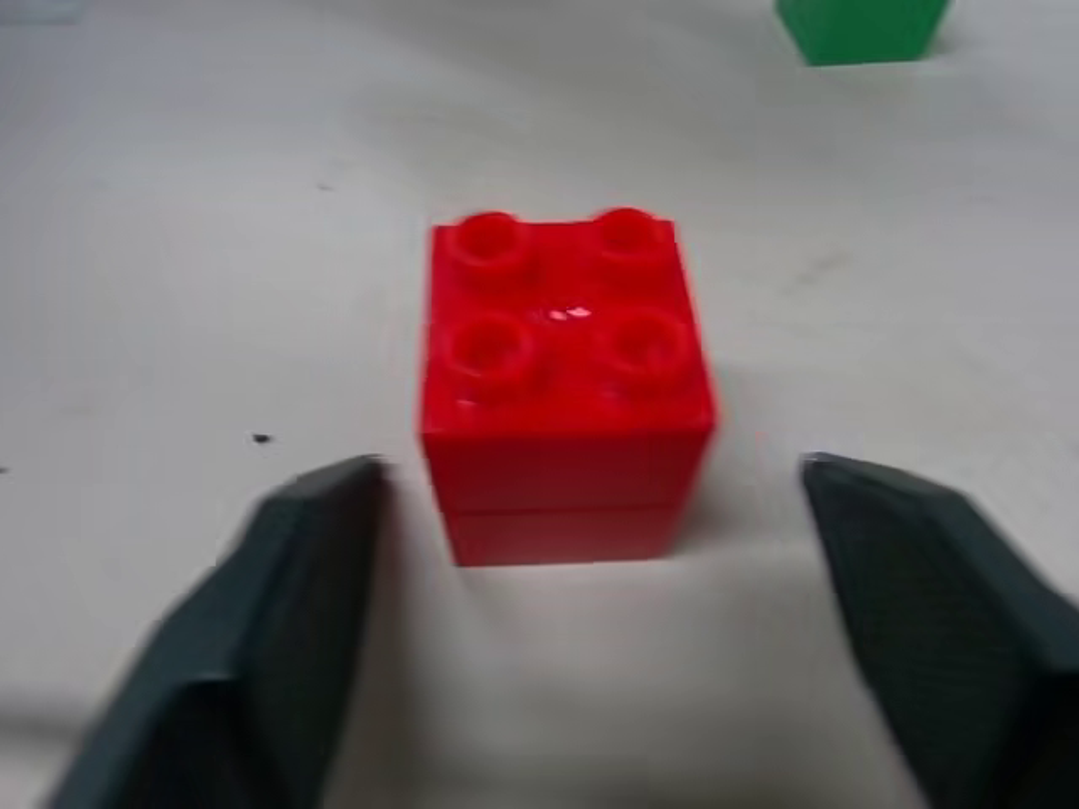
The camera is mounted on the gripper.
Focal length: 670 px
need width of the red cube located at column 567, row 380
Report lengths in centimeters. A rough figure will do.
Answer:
3
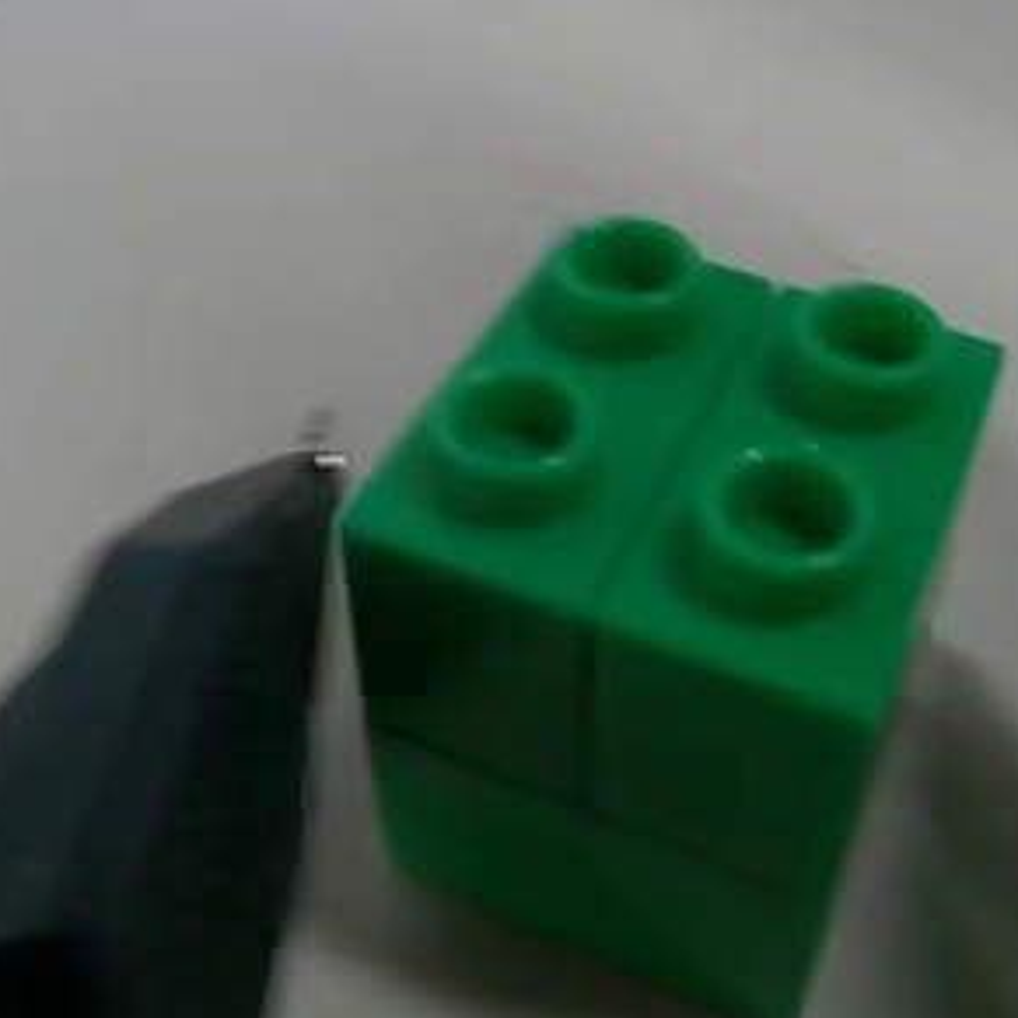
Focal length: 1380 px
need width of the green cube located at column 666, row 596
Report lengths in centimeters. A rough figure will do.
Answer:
3
